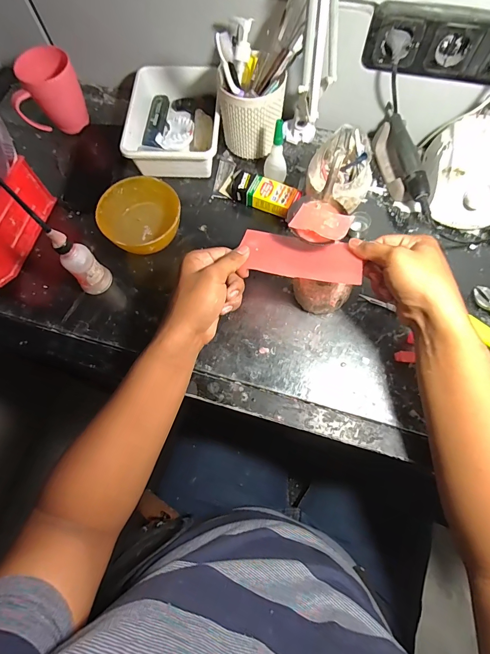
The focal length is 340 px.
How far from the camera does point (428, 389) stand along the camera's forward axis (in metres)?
0.352

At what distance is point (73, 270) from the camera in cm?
43.9

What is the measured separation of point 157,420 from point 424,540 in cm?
50.6

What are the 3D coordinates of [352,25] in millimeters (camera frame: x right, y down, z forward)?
(142, -399, 455)

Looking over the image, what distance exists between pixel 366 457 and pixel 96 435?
1.607 ft

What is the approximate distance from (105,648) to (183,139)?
0.602m

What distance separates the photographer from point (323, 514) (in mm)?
574

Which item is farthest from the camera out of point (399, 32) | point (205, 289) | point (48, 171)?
point (48, 171)

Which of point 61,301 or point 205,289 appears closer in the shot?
point 205,289

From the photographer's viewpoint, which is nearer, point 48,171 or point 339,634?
point 339,634

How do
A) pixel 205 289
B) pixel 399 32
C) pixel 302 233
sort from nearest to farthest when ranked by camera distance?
pixel 205 289, pixel 302 233, pixel 399 32

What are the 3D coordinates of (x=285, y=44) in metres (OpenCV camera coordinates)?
(0.053, -0.364, 0.443)

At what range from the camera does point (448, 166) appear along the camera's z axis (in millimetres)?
472

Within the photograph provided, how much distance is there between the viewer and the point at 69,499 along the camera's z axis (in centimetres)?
33.5

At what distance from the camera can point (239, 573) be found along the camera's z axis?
0.306 meters

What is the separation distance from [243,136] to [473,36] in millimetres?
312

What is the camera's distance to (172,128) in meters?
0.565

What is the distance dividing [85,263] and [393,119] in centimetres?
49.6

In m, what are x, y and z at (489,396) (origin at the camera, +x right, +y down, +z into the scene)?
(0.224, 0.064, 0.315)

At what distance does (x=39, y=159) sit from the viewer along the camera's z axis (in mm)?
599

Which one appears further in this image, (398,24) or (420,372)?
(398,24)

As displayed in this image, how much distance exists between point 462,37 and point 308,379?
0.488 m

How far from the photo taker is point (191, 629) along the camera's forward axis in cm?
23.4
